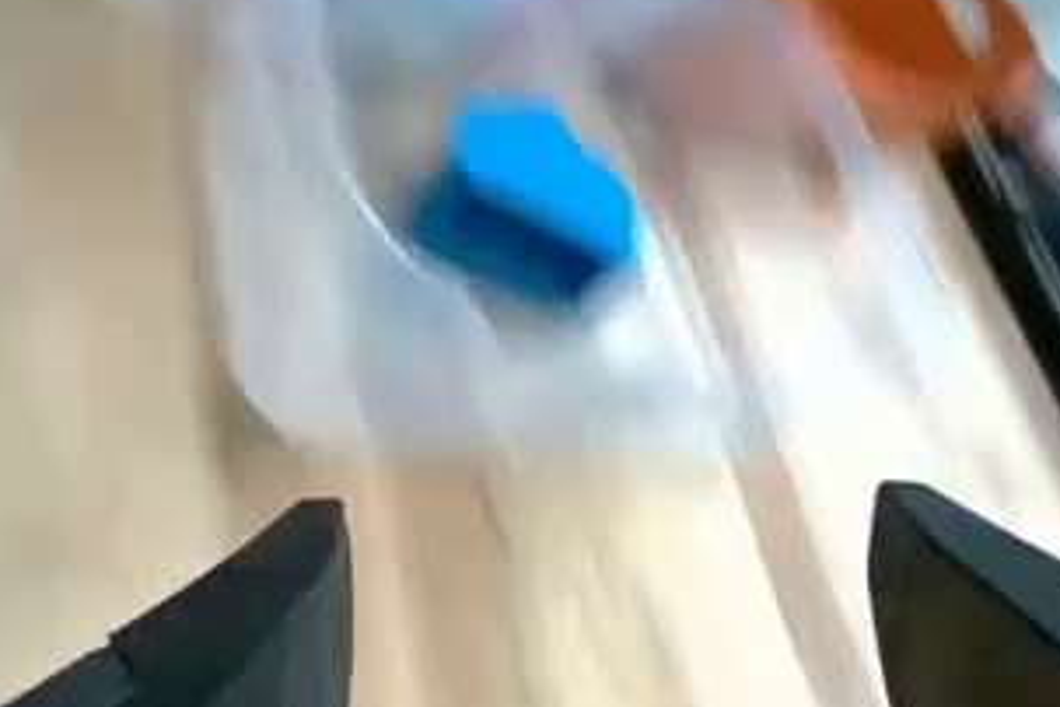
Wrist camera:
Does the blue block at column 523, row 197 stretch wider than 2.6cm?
Yep
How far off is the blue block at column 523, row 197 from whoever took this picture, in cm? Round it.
32
